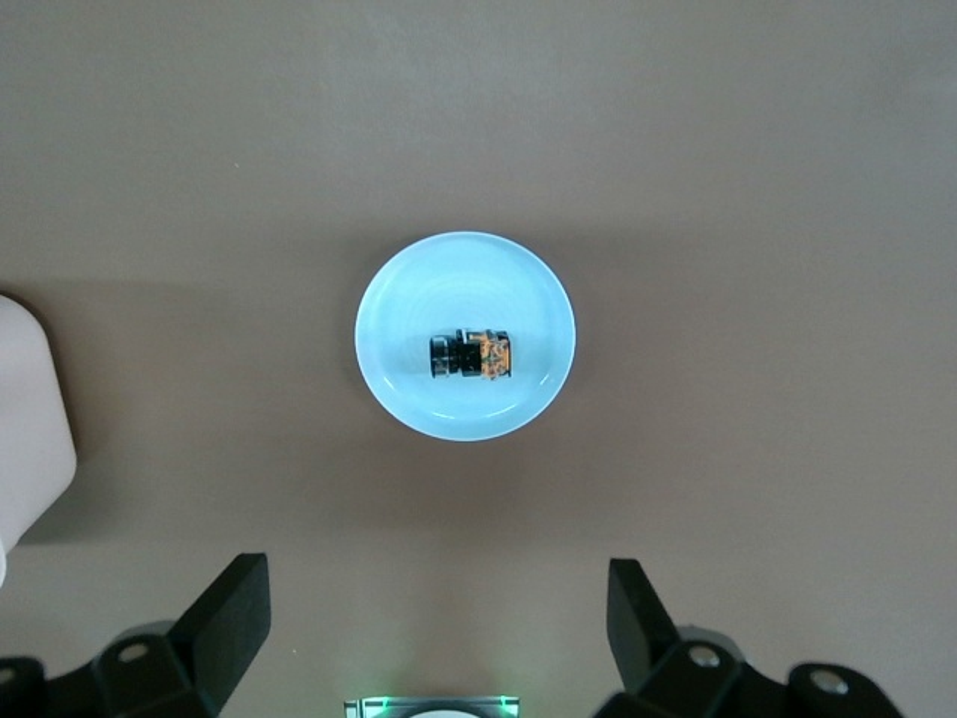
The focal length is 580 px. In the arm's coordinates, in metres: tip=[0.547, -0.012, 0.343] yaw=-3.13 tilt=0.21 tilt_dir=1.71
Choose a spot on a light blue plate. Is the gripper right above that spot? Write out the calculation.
Light blue plate: at (456, 280)
Going straight down, the gripper lands at: (453, 301)
Error right in the image: about 0.003 m
Error up in the image: about 0.019 m
Image right, in the arm's axes = (cos(yaw), sin(yaw)) = (cos(-3.13), sin(-3.13)) = (-1.000, -0.012)
Image up, in the arm's axes = (-sin(yaw), cos(yaw)) = (0.012, -1.000)
Move = error right * image right + error up * image up = 0.003 * (-1.000, -0.012) + 0.019 * (0.012, -1.000) = (-0.003, -0.019) m
New position = tip + move = (0.547, -0.012) + (-0.003, -0.019) = (0.544, -0.031) m
Distance to move = sqrt((-0.003)^2 + (-0.019)^2) = 0.019 m
Lined up (within 0.02 m)? 0.019 < 0.02, so yes
